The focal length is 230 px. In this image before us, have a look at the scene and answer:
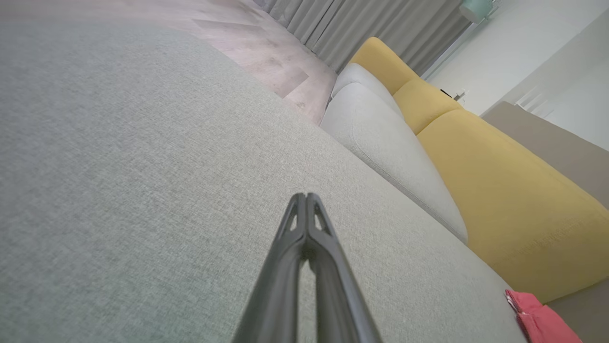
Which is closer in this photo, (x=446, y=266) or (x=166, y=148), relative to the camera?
(x=166, y=148)

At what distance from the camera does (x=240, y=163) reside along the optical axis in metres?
0.218

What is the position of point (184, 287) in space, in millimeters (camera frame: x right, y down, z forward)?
(-69, 61, 132)

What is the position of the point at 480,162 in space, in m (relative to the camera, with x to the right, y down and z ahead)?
(0.757, -0.081, 0.979)

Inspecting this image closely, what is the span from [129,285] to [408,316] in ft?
0.763

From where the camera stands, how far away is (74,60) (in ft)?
0.614

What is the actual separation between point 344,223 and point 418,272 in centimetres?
12.0

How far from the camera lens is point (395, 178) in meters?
0.652

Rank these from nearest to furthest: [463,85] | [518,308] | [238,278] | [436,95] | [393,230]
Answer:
1. [238,278]
2. [393,230]
3. [518,308]
4. [436,95]
5. [463,85]

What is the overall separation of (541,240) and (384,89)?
178.4 centimetres

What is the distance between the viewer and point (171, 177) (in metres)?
0.169

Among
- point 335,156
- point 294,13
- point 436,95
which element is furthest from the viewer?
point 294,13

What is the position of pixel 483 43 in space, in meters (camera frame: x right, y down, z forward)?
(1.817, -1.406, 2.266)

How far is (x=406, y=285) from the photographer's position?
250 millimetres

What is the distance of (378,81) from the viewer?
7.681ft

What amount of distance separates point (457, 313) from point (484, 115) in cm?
185.1

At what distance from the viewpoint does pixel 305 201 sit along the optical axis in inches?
3.75

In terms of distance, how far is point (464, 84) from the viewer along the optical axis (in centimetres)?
208.2

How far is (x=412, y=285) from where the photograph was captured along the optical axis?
0.256 m

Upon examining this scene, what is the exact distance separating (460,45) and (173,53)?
3.499 meters

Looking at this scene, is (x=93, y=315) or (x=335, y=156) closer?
(x=93, y=315)

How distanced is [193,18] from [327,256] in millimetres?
1794

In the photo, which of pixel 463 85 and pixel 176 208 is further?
pixel 463 85
